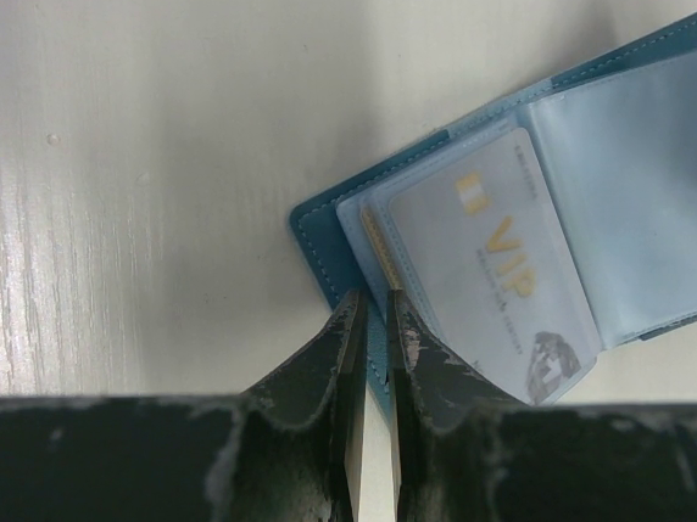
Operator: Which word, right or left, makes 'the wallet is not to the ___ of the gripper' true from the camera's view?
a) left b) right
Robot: a
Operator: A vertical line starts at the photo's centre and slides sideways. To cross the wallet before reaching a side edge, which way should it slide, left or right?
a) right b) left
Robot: a
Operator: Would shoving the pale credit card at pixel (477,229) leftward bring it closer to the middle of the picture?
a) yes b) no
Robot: a
